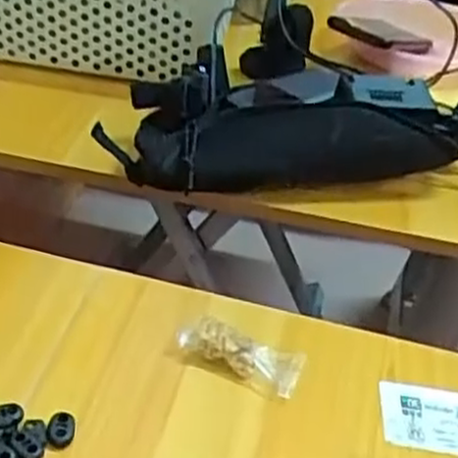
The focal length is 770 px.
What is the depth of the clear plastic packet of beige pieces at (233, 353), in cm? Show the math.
Edge pixels: (180, 331), (298, 380)
Actual size ≈ 8.0 cm
Apparent size = √((298 - 180)² + (380 - 331)²) = 128 px
Distance = focal length × actual size / apparent size = 770 × 8.0 / 128 = 48.1 cm
